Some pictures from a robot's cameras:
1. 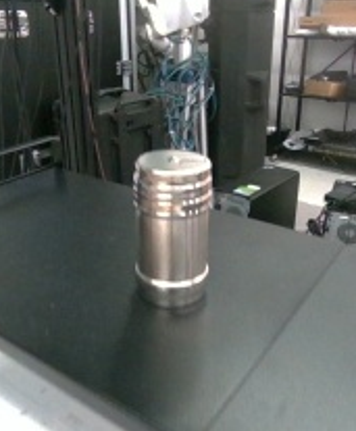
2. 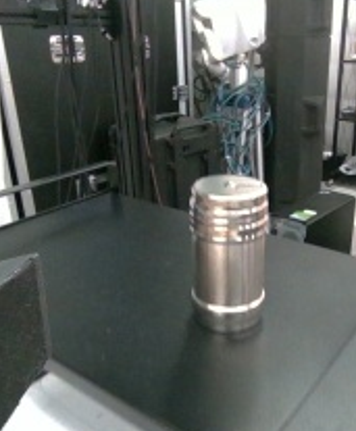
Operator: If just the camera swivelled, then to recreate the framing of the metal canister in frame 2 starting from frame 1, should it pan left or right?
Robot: left
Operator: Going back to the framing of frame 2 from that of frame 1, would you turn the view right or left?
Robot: left
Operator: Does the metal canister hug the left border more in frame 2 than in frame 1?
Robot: no
